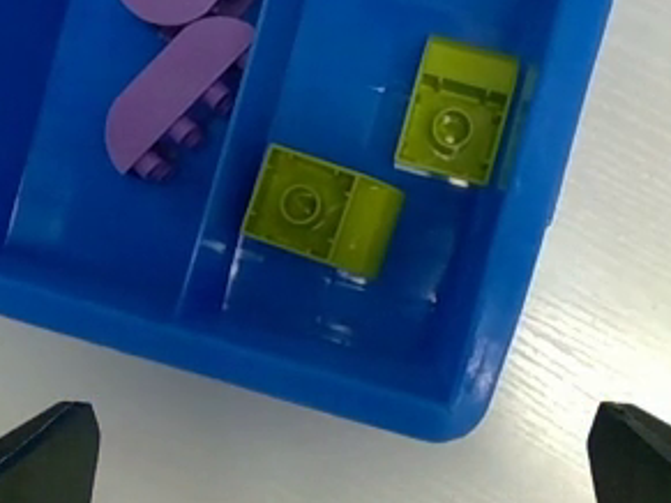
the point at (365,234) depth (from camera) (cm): 30.1
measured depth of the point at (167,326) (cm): 24.5
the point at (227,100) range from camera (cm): 30.7
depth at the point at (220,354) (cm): 24.4
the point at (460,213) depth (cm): 31.8
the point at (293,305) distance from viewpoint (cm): 32.2
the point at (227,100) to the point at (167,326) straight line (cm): 9.5
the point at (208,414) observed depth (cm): 32.8
